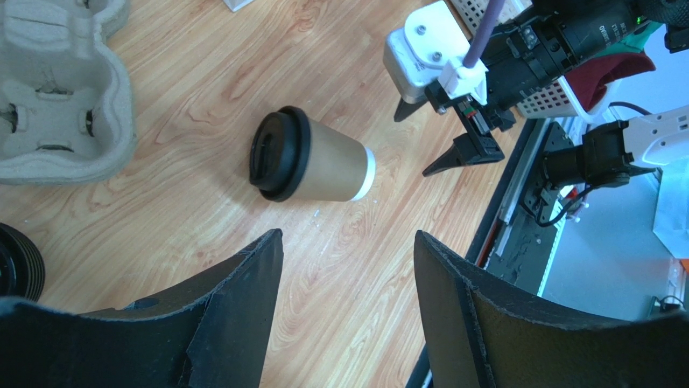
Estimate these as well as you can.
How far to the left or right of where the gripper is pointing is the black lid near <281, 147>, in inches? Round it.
2 in to the left

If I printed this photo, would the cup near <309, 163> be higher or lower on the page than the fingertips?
higher

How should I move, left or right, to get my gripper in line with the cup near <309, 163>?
left

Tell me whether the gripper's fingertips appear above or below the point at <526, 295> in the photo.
above

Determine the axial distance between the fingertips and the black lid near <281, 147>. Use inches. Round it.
5 in

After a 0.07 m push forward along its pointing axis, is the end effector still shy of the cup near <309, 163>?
yes

